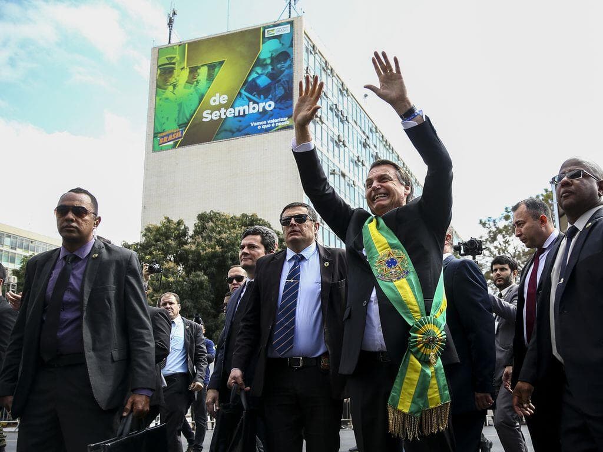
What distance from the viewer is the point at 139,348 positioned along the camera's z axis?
420 centimetres

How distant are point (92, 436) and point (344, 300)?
1893 mm

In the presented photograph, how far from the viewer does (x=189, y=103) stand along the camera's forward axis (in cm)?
4325

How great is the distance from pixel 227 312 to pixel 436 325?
3431 millimetres

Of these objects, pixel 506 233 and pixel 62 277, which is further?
pixel 506 233

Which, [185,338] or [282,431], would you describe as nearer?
[282,431]

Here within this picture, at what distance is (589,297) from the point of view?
134 inches

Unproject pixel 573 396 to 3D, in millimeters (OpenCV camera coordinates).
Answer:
(1507, 945, 3406)

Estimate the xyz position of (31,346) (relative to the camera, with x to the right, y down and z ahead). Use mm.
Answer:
(-1782, 799, 4055)

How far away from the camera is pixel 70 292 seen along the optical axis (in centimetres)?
425

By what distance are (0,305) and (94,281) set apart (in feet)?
7.75

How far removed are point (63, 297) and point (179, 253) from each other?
23.8 m

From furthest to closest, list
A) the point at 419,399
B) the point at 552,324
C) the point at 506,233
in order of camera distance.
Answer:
the point at 506,233 > the point at 552,324 > the point at 419,399

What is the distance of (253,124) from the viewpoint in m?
41.2

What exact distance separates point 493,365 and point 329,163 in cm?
3819

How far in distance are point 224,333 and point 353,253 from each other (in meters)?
2.58

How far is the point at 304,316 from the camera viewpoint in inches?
171

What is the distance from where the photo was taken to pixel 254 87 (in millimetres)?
41312

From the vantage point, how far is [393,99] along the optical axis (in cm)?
349

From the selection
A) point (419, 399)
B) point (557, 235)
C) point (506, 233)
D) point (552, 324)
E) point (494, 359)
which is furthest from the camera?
point (506, 233)

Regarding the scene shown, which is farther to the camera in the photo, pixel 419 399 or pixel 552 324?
pixel 552 324

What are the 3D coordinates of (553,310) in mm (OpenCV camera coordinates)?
(1546, 519, 3773)

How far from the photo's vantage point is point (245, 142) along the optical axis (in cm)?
4147
